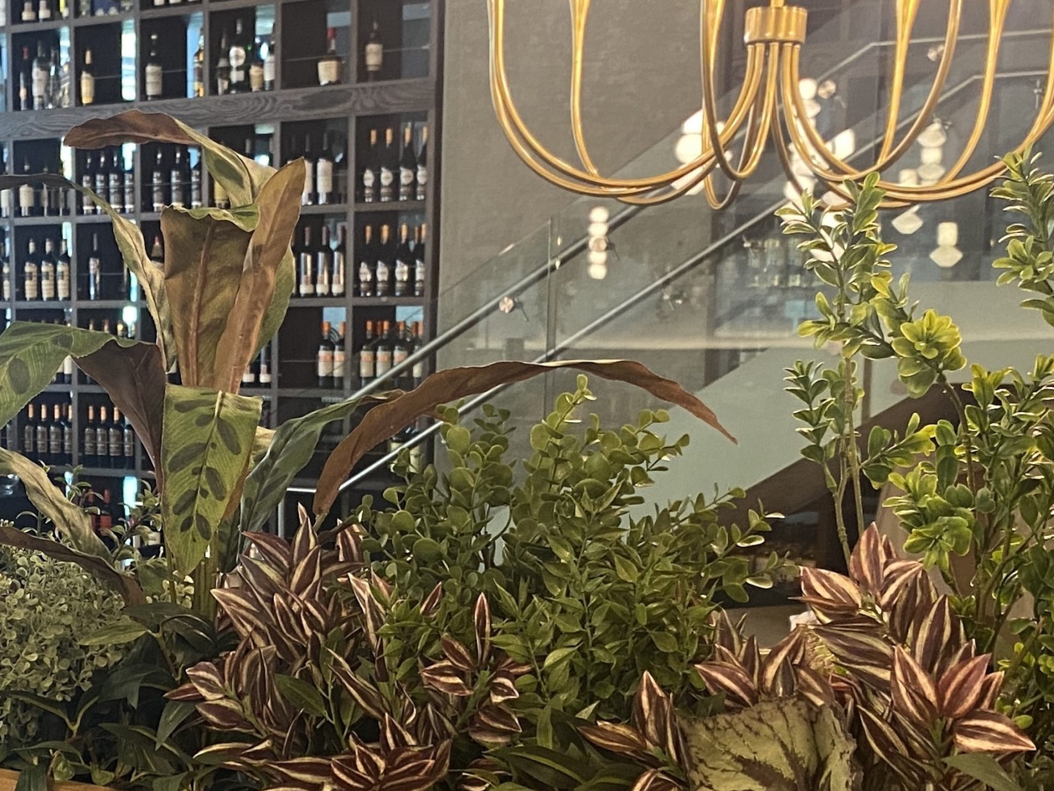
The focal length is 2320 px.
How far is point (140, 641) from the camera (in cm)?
201.7
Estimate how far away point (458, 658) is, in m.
1.777
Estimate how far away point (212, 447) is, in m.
1.903
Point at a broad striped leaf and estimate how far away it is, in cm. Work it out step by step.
Position in the image: (471, 388)
Endpoints: (326, 460), (676, 381)
Apparent span = sqrt((676 - 326)^2 + (460 - 381)^2) = 359 px
True span: about 30.2 cm
Distance = focal length * true span / apparent span = 2320 * 30.2 / 359 = 195.2 cm
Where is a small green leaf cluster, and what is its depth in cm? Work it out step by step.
Position in the image: (560, 556)
Endpoints: (365, 507), (742, 599)
Apparent span = sqrt((742 - 365)^2 + (599 - 507)^2) = 388 px
True span: about 30.7 cm
Distance = focal length * true span / apparent span = 2320 * 30.7 / 388 = 183.6 cm
